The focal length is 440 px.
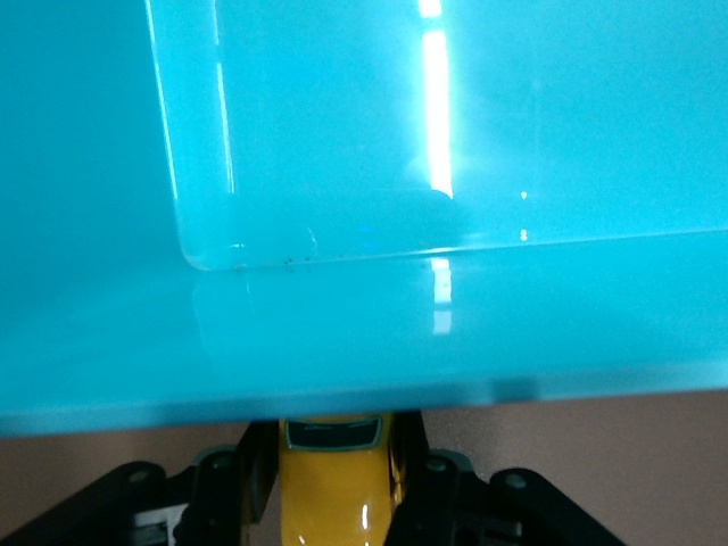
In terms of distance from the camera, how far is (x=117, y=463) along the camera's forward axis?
0.574ft

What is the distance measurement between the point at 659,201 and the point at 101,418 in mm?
177

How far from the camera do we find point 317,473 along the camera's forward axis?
13.0cm

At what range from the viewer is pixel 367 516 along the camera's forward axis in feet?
0.43

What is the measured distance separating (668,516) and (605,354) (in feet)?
0.47

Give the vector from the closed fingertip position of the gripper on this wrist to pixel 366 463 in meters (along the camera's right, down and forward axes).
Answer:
(0.010, -0.007, -0.033)

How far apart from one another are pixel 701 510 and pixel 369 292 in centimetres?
16.3

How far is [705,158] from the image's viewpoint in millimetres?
153

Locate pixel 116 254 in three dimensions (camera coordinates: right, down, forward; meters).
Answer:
(-0.073, -0.007, 0.127)

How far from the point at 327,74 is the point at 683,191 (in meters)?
0.13

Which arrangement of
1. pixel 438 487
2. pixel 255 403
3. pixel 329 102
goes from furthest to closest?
pixel 329 102, pixel 438 487, pixel 255 403

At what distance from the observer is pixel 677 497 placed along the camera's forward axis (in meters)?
0.17

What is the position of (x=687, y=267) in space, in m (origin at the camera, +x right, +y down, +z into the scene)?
(0.093, -0.003, 0.127)

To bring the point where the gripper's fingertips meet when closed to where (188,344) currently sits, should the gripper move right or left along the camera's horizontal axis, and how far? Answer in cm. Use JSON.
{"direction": "left", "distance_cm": 3.0}

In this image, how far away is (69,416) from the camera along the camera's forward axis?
0.07m

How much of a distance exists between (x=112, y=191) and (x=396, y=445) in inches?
4.56

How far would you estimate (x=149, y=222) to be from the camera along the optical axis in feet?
0.47

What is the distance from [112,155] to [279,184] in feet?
0.17

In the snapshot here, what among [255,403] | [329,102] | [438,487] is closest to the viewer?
[255,403]

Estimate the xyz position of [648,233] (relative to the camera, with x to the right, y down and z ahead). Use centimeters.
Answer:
(10.1, -1.6, 15.7)

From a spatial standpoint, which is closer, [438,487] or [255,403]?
[255,403]

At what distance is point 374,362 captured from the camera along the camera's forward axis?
0.283ft

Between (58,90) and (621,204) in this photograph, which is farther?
(621,204)

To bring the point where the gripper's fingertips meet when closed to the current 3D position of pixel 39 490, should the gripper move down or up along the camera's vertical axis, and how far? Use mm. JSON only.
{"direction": "down", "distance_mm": 24}

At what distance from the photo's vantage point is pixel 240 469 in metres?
0.11

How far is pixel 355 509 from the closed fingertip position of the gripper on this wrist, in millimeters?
34
